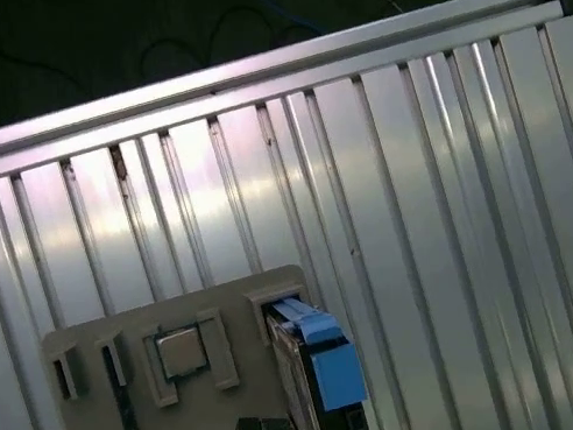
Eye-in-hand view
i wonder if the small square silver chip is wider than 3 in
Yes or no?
No.
